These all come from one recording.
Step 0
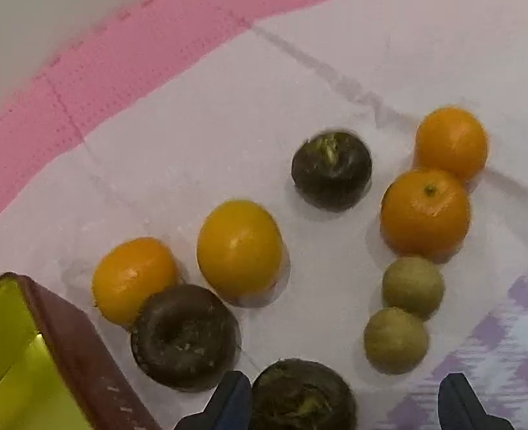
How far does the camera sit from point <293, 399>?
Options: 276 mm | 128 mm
128 mm
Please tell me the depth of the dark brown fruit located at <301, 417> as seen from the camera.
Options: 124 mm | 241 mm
124 mm
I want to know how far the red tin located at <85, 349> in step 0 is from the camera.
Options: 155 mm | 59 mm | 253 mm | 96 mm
155 mm
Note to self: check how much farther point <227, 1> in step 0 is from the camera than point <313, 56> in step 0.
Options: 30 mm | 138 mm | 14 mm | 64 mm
64 mm
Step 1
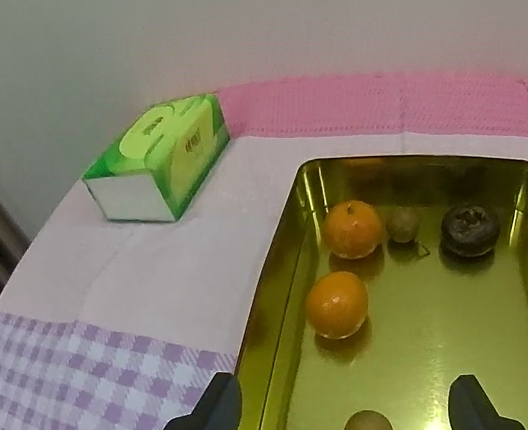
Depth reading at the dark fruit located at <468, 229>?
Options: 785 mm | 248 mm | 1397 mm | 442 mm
248 mm
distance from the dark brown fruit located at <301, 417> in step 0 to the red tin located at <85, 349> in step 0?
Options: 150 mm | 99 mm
99 mm
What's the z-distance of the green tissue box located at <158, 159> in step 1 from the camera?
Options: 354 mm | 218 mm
354 mm
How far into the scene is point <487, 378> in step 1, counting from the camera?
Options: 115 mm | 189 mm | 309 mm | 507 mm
189 mm
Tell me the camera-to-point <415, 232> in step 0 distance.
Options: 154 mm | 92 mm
154 mm
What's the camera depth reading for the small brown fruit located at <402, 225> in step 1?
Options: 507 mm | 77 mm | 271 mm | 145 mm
271 mm
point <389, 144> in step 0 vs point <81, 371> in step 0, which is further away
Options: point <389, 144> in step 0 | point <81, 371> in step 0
point <389, 144> in step 0
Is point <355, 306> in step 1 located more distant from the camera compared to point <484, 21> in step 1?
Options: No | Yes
No
